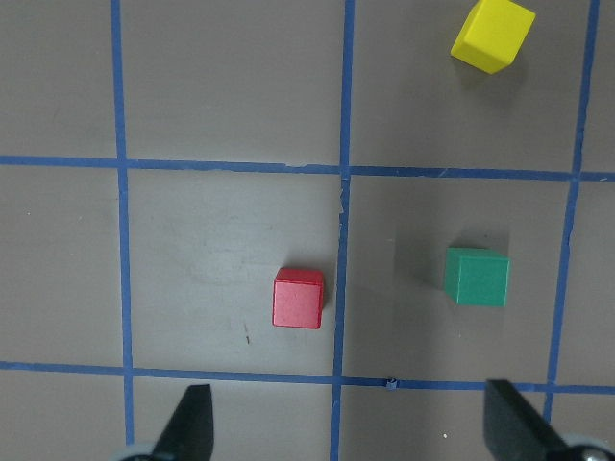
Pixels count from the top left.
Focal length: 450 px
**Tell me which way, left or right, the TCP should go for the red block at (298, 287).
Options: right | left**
left

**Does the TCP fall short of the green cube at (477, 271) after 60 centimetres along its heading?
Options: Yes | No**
No

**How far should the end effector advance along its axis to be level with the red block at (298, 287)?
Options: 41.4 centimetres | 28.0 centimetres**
28.0 centimetres

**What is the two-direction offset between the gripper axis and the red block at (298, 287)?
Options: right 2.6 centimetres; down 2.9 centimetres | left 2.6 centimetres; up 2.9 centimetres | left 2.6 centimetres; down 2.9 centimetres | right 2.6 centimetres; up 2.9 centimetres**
left 2.6 centimetres; down 2.9 centimetres

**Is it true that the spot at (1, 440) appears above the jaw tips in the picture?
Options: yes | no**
no

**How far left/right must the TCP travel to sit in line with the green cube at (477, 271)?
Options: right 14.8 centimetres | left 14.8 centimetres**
right 14.8 centimetres

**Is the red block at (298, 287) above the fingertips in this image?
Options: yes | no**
yes

